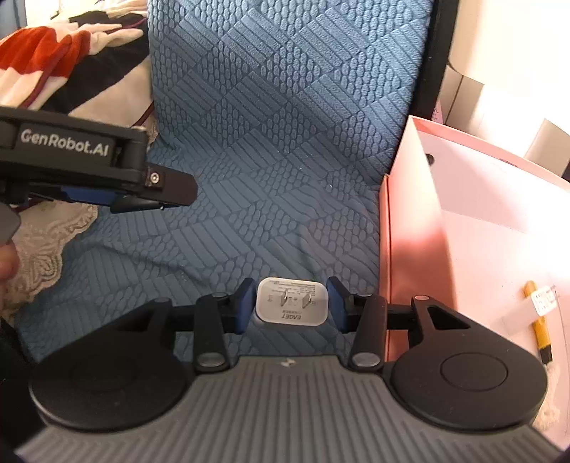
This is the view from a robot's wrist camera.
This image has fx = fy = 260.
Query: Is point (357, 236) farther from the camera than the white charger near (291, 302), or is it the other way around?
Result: Point (357, 236) sits farther back.
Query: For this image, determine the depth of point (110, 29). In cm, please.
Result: The depth is 25.0 centimeters.
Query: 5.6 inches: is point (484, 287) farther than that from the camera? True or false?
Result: True.
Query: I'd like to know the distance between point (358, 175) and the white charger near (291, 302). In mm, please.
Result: Approximately 252 millimeters.
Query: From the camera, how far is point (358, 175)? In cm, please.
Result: Around 33.4 centimeters.
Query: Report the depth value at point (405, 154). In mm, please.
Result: Looks like 240 millimeters.
